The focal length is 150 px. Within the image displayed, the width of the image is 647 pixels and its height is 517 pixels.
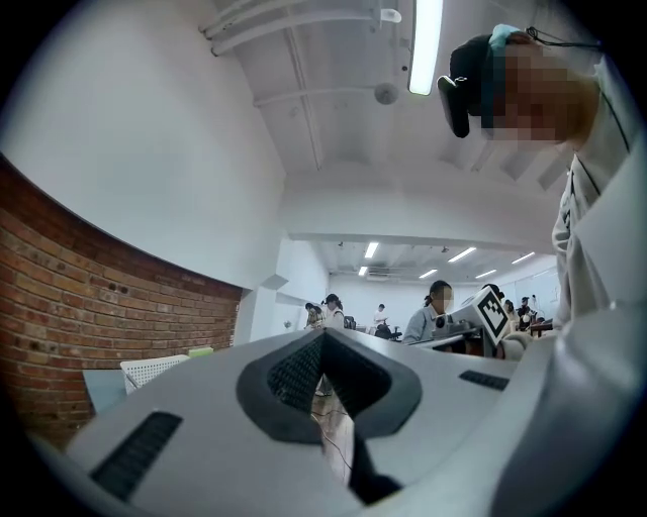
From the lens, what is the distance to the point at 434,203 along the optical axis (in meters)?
1.698

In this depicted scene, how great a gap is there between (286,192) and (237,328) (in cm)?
184.2

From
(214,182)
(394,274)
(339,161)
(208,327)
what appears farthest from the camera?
(394,274)

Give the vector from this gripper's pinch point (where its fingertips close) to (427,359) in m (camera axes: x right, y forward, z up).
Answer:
(0.040, -0.054, 0.005)

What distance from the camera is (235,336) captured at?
4.423 ft

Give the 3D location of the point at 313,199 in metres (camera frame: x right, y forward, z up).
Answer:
(-0.129, 1.947, 0.759)

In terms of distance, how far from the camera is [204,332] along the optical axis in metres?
0.996

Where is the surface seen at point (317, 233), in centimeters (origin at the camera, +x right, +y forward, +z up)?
(-6.7, 177.5, 27.1)

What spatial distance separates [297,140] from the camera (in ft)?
5.420

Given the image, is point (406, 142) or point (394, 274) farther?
point (394, 274)

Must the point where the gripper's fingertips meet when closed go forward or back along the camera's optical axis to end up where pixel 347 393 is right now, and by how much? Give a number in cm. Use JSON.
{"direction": "back", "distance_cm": 3.5}

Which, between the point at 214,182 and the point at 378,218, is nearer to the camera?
the point at 214,182

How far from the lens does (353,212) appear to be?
5.894 ft

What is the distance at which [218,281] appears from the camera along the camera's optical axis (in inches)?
47.04

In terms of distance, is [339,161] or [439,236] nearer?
[439,236]

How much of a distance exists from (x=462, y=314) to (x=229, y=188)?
148.4 cm

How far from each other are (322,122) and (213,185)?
152.7 cm

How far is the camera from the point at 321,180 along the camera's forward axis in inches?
80.89

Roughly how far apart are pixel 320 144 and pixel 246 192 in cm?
131.2

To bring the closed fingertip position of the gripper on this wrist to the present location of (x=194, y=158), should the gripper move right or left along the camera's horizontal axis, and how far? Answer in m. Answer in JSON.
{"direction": "left", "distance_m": 0.837}

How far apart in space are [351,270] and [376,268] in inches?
36.16

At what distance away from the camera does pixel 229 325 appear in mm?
1307

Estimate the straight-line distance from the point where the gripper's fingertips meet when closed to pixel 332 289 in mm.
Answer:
5618

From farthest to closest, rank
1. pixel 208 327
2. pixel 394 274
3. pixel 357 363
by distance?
1. pixel 394 274
2. pixel 208 327
3. pixel 357 363

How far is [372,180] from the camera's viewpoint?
6.372ft

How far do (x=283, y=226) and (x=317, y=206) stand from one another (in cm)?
50.3

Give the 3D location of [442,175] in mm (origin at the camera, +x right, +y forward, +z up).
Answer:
(1808, 1837, 1250)
